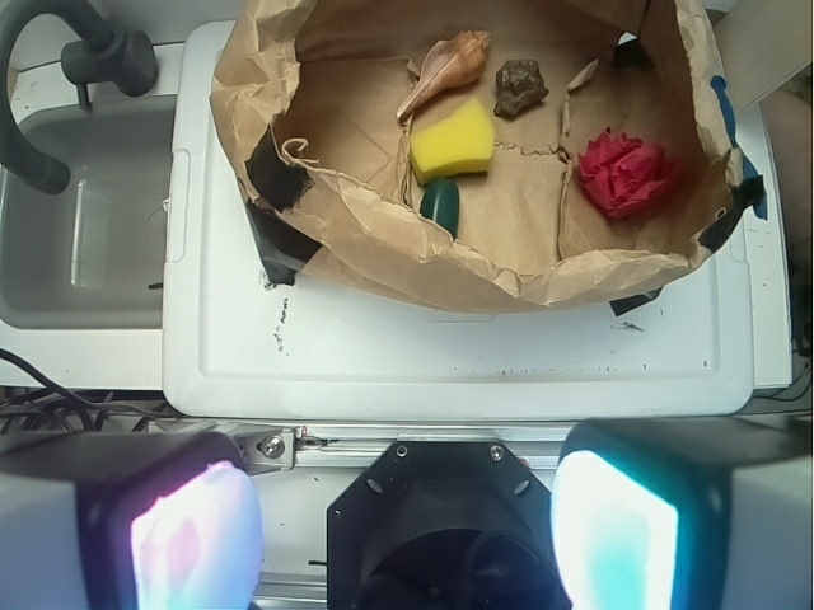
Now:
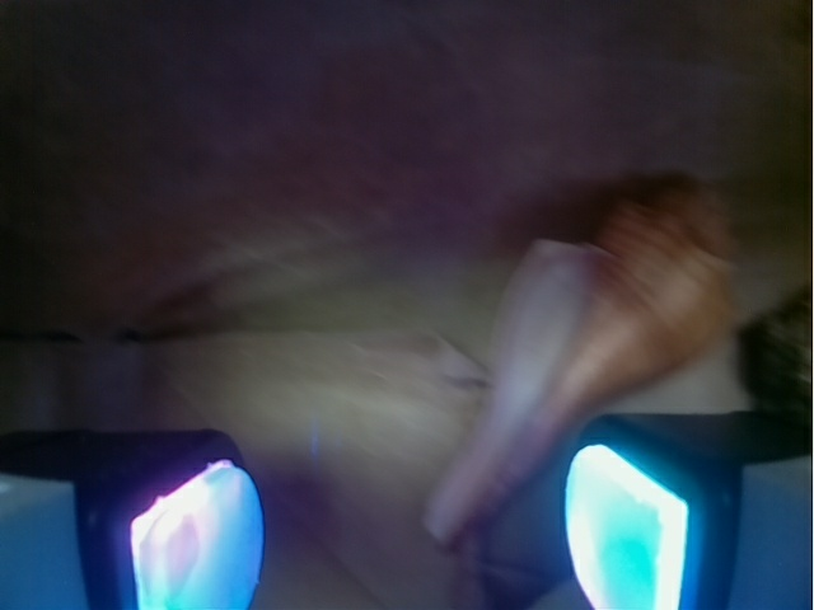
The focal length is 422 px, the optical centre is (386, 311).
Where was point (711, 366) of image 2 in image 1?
[486, 83]
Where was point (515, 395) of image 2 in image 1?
[426, 75]
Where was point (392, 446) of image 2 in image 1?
[386, 96]
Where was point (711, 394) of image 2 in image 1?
[485, 91]
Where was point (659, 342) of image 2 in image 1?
[464, 58]
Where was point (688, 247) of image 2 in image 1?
[474, 35]
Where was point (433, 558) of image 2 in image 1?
[395, 128]
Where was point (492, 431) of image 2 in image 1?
[418, 85]
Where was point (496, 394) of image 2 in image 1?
[421, 76]
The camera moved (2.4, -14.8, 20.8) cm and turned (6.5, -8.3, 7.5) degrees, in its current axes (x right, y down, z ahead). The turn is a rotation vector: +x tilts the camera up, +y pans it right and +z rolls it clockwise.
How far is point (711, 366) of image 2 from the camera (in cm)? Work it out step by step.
Match in image 1: (486, 83)
Lens distortion: too large to triangulate
Depth by eye ≈ 8.4 cm
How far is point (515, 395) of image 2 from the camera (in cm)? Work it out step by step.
Match in image 1: (426, 75)
Lens distortion: small
Corrected for the turn = (426, 75) rotated by (-6.5, 8.3, -7.5) degrees = (458, 124)
Parallax in y = 124 − 395 = -271 px
Pixels from centre = 124 − 311 = -187 px
Depth = (focal length × move down − pixels from centre × move ahead) ÷ parallax = (422 × (-14.8) − (-187) × 20.8) ÷ (-271) = (-6245.6 − (-3889.6)) ÷ (-271) = -2356 ÷ (-271) = 8.7 cm
